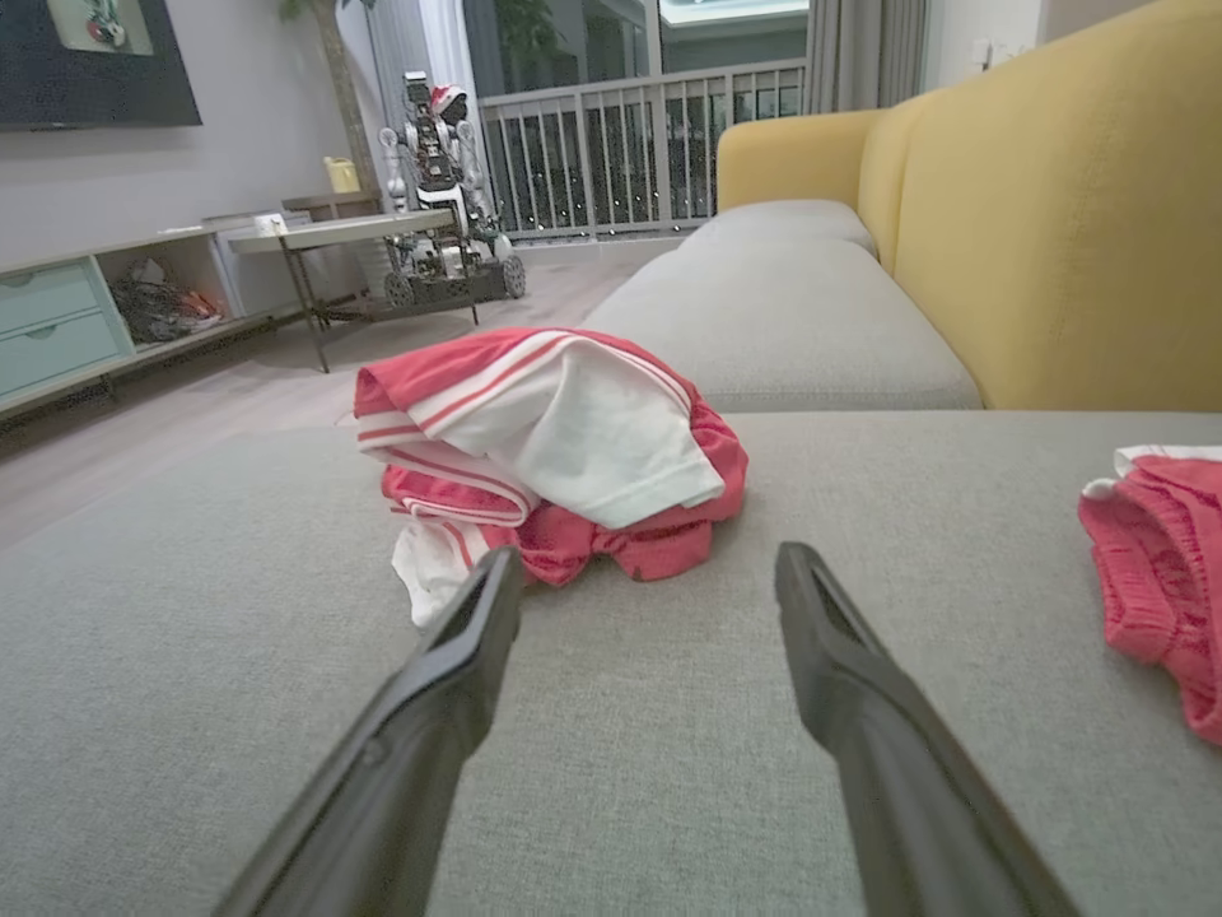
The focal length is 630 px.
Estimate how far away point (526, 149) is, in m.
4.022
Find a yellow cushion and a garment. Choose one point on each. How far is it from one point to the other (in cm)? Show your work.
Yellow cushion: at (1172, 180), depth ≈ 49.9 cm
Garment: at (561, 454), depth ≈ 29.2 cm
Difference across the image ≈ 53.8 cm
Depth difference = 49.9 − 29.2 = 20.7 cm
Straight-line distance = √(difference across the image² + depth difference²) = √(53.8² + 20.7²) = 57.6 cm
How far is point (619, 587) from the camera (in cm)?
31.0
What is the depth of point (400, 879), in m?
0.061
